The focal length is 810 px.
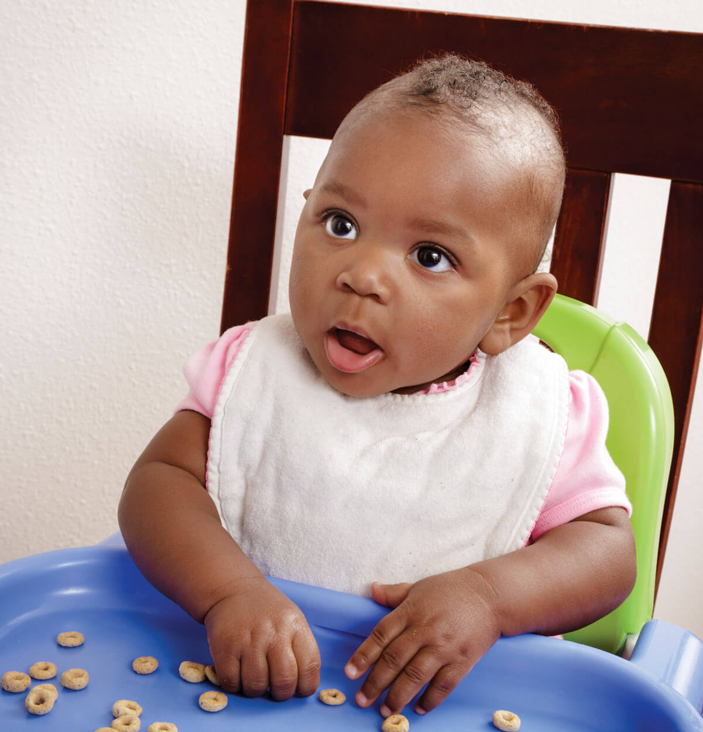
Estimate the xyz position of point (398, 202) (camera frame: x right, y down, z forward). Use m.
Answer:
(0.03, -0.12, 0.58)

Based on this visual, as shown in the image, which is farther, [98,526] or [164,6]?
[98,526]

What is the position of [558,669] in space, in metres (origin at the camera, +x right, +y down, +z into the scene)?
(0.14, 0.20, 0.53)

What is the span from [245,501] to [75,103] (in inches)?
26.6

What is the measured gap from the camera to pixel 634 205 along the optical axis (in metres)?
1.10

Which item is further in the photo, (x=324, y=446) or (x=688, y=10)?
(x=688, y=10)

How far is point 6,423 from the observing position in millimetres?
1176

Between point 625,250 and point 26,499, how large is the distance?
0.95 metres

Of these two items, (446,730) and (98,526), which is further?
(98,526)

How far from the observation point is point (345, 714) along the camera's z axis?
50cm

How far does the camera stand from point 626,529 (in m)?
0.64

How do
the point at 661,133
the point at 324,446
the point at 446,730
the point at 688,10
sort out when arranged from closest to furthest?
the point at 446,730, the point at 324,446, the point at 661,133, the point at 688,10

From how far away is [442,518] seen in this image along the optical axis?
65cm

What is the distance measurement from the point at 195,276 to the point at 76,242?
0.55 ft

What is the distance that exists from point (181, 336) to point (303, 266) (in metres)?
0.61

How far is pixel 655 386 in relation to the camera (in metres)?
0.76

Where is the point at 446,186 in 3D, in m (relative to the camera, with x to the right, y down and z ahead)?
(0.07, -0.13, 0.59)

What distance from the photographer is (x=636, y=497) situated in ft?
2.41

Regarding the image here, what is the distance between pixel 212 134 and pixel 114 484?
545 mm

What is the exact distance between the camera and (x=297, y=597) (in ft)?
1.90

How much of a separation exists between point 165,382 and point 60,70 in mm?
451

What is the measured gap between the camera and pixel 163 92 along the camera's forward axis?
3.57 ft

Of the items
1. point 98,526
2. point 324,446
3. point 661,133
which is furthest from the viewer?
point 98,526
